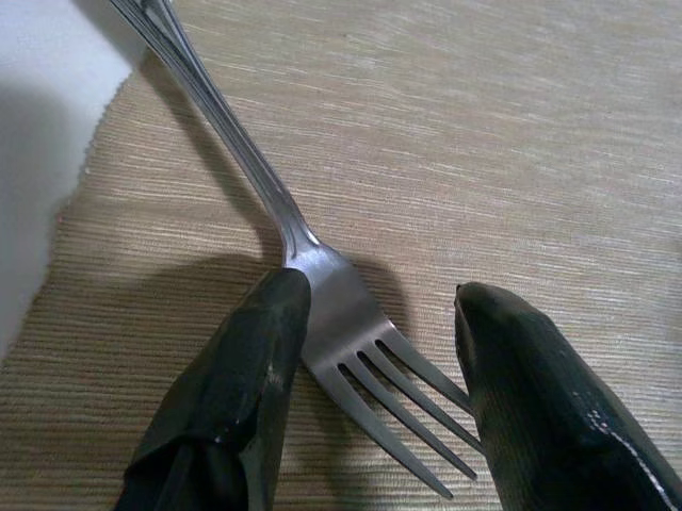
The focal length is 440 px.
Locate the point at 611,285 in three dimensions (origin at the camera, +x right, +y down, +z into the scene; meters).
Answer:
(0.087, 0.010, 0.142)

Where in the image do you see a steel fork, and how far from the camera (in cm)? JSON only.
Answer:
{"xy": [321, 308], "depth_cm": 11.1}

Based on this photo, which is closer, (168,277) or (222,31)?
(168,277)

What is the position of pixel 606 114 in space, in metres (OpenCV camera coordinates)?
(0.117, -0.063, 0.193)

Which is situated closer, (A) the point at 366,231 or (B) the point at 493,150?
(A) the point at 366,231

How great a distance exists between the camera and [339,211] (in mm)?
132

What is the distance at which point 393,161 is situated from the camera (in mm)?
149

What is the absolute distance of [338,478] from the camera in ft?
0.311

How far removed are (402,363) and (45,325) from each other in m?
0.085

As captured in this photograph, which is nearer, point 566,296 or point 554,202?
point 566,296

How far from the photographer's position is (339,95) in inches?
6.29

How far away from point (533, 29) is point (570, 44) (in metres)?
0.021

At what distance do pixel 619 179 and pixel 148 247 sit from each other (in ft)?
0.566

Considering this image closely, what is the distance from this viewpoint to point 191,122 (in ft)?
0.446

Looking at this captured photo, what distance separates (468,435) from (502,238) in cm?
6.6

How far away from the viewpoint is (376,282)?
4.83 inches

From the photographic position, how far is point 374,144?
15.1 cm

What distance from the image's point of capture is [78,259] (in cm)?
10.8
